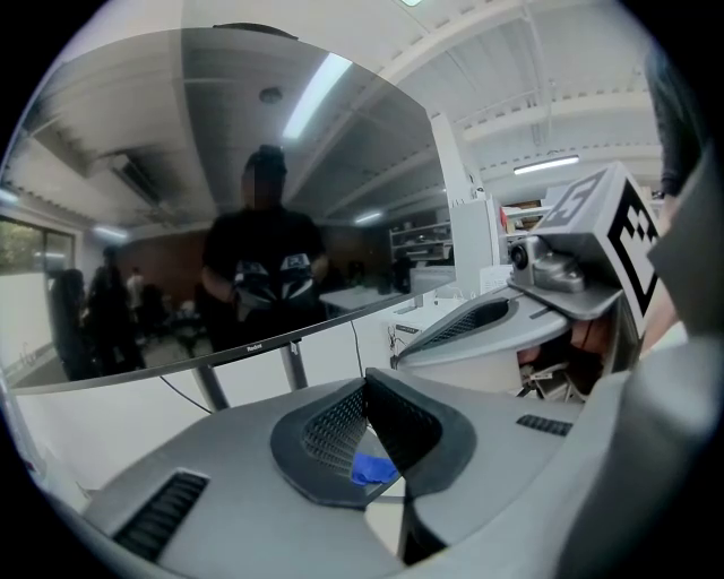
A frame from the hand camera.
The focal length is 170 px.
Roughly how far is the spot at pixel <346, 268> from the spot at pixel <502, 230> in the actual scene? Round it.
140 cm
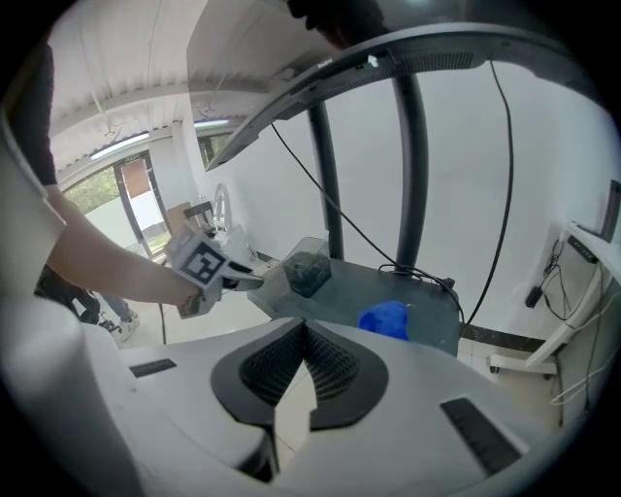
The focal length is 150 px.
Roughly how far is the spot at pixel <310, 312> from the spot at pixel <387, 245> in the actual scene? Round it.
58 cm
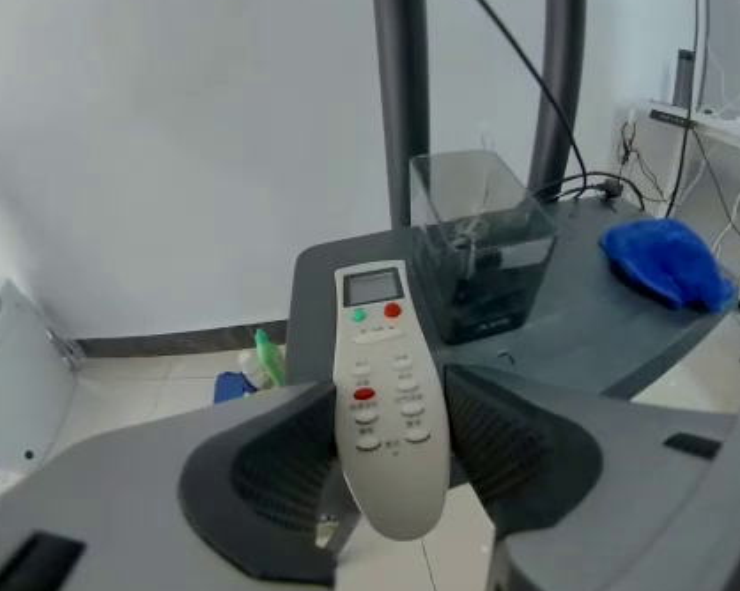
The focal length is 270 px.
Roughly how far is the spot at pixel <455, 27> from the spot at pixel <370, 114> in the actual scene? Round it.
29 cm
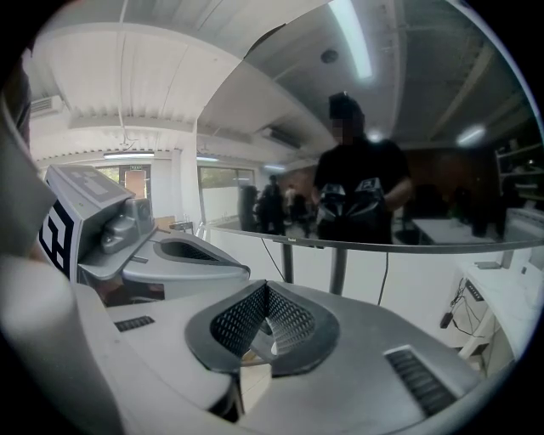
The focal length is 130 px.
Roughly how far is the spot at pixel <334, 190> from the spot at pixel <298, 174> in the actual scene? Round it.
8 cm
